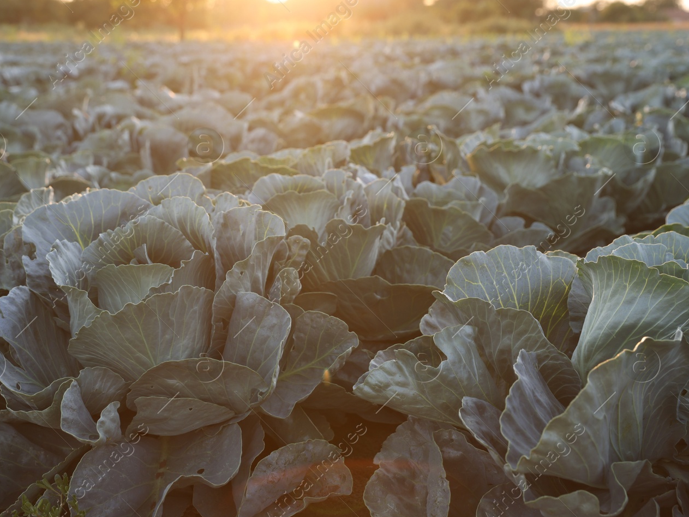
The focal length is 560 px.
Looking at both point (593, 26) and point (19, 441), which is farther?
point (593, 26)

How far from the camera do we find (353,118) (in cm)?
449

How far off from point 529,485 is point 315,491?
0.65 m

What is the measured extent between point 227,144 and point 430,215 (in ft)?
6.43

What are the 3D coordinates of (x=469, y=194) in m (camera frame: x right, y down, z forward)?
(0.59, -0.31, 2.69)

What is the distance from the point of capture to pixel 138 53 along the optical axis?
12274mm

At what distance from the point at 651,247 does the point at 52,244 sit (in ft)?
5.84

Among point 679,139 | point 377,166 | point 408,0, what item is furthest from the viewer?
point 408,0

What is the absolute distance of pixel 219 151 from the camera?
12.4 feet

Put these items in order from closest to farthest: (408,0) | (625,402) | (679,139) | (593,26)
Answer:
(625,402), (679,139), (593,26), (408,0)

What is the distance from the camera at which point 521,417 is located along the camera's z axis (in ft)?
4.20

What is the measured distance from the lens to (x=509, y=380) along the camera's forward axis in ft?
5.01

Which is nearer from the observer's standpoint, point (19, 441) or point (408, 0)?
point (19, 441)

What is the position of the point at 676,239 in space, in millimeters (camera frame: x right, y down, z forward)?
(950, -55, 1659)

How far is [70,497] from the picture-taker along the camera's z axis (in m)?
1.51

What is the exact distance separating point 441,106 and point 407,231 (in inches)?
105

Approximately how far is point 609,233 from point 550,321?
163 centimetres

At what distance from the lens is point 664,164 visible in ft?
11.1

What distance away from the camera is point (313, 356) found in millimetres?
1735

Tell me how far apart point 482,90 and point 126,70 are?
21.6 feet

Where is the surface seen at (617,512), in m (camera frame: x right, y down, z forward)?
(0.56, 0.52, 1.18)

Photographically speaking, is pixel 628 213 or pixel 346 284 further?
pixel 628 213

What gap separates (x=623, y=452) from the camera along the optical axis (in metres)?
1.34
